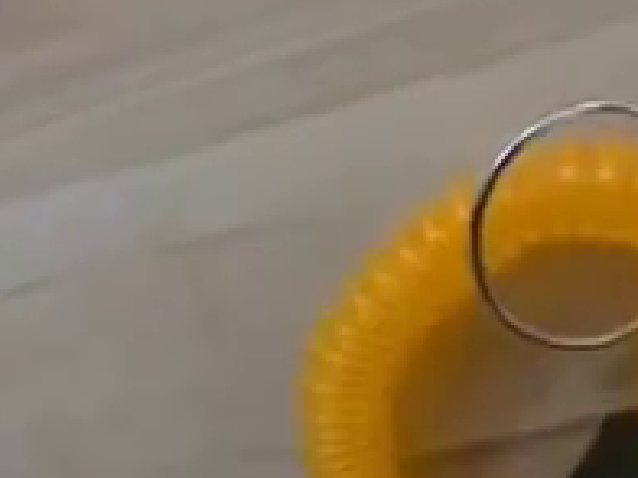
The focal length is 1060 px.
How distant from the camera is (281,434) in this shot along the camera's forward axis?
13.9 cm

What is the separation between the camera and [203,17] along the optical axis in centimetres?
13.7

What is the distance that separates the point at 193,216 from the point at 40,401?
34 mm

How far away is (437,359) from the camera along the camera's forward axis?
4.93 inches

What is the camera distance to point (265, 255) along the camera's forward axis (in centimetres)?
13.7

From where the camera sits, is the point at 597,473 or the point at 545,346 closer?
the point at 597,473

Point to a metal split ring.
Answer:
(577, 232)

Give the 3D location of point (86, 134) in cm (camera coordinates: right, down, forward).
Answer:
(-2.7, -1.3, 14.5)

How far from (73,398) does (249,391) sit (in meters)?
0.025

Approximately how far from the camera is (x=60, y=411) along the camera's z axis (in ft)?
0.495

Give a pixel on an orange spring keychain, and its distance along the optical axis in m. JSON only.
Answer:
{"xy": [541, 391], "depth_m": 0.121}

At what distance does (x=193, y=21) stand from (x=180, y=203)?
0.022m

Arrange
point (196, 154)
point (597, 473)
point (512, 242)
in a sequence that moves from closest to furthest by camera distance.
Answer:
point (597, 473), point (512, 242), point (196, 154)

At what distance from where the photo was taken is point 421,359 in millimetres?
126

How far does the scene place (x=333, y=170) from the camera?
0.132m

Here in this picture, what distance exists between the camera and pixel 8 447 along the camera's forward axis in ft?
0.507

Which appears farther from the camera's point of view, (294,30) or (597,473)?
(294,30)

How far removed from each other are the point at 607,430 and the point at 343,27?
0.059 meters

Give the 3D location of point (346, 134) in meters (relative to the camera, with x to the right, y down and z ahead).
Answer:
(0.004, -0.012, 0.131)
